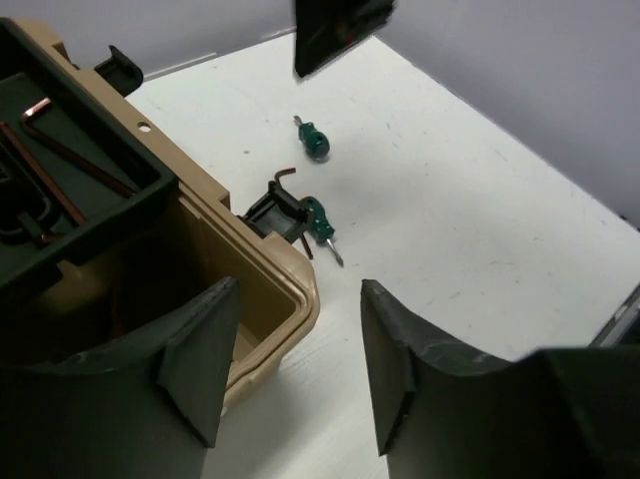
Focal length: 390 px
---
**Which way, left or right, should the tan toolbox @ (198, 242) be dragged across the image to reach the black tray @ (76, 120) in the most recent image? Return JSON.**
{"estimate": "left"}

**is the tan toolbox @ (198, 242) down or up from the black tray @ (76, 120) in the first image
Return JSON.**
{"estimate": "down"}

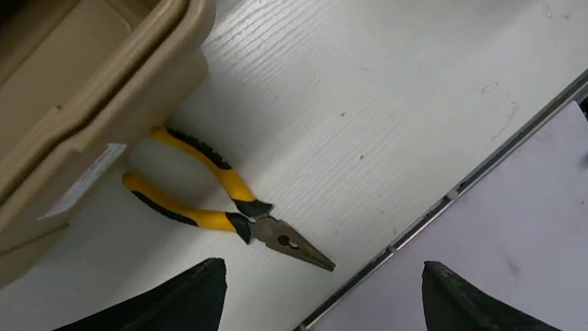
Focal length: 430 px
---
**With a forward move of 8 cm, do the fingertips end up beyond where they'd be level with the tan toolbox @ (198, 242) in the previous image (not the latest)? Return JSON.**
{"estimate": false}

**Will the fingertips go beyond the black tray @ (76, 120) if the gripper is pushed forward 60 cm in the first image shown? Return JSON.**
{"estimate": true}

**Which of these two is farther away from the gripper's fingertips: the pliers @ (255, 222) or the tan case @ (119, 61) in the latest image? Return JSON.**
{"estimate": "pliers"}

